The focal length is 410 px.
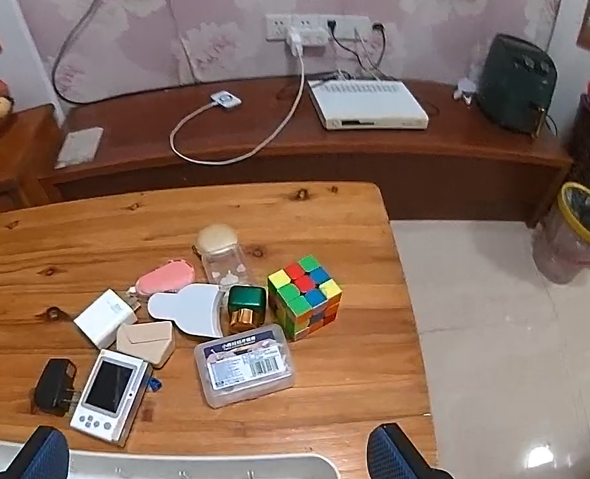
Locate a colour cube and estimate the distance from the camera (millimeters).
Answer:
(305,296), 378 millimeters

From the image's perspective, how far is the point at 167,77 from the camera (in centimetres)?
124.3

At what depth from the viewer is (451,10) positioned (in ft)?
3.735

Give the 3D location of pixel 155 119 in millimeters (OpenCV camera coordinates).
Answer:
(-403, -378, 1151)

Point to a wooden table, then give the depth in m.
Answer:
[13, 260], 0.456 m

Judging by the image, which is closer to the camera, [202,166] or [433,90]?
[202,166]

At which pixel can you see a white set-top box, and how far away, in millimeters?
[368,106], 1124 millimeters

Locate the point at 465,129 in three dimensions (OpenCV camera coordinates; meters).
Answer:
(0.539, -0.360, 1.174)

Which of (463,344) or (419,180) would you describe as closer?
(463,344)

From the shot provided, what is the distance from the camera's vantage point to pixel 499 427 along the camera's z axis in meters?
0.939

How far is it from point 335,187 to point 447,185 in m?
0.833

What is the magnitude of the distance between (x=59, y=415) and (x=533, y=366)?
4.050 feet

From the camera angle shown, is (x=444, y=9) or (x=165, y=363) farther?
(x=444, y=9)

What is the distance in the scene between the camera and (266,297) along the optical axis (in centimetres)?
40.3

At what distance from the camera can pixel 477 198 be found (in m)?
1.310

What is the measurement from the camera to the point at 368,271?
0.464m

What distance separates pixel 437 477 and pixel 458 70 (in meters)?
1.530

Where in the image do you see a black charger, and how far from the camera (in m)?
(54,387), 0.330 m

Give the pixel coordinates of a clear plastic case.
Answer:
(244, 366)

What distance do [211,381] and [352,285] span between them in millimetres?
192

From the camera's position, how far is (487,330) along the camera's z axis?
1.132 m

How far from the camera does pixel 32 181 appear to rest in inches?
37.07

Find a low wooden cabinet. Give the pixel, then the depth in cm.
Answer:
[278,160], 109.6 cm
